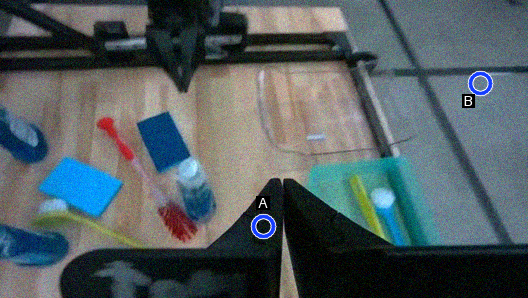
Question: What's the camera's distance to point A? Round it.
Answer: 7 cm

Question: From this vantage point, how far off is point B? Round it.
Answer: 192 cm

